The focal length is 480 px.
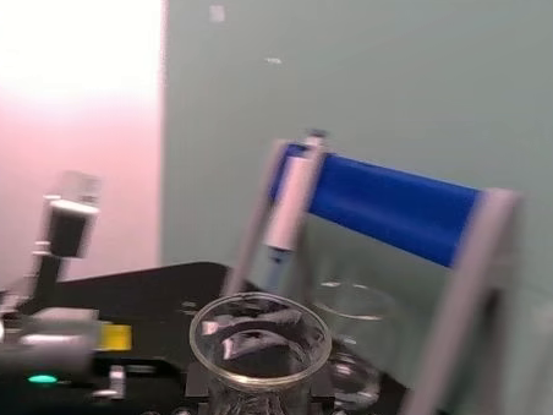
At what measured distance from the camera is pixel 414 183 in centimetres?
44.9

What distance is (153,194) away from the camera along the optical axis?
1108 mm

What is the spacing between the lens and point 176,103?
1004 mm

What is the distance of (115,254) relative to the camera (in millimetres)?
1106

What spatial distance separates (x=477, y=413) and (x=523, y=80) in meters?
0.327

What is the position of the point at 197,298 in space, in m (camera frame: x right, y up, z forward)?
(-0.119, -0.137, 0.716)

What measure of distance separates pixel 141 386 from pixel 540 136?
47.0 centimetres

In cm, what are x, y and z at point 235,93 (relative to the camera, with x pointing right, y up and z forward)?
(-7.1, 19.3, 82.4)

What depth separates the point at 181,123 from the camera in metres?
0.992

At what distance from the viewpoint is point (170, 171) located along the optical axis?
1.060 meters

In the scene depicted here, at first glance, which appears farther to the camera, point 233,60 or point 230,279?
point 233,60

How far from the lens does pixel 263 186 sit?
585 mm

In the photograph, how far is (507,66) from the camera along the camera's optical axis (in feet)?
1.530

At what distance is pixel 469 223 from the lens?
1.323 feet

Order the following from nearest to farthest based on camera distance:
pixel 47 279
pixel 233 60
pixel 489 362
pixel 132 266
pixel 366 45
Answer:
pixel 47 279 → pixel 489 362 → pixel 366 45 → pixel 233 60 → pixel 132 266

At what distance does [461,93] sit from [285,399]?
43.6cm

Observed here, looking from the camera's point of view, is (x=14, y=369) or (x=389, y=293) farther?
(x=389, y=293)

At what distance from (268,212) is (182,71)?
1.680ft

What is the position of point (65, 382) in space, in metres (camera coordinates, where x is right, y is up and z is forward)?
(-0.169, -0.141, 0.368)

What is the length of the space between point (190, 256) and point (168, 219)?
0.128 meters

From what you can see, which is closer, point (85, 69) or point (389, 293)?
point (389, 293)

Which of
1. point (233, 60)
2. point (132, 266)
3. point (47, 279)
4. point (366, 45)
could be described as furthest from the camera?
point (132, 266)

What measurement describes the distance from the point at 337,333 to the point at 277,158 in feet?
0.695
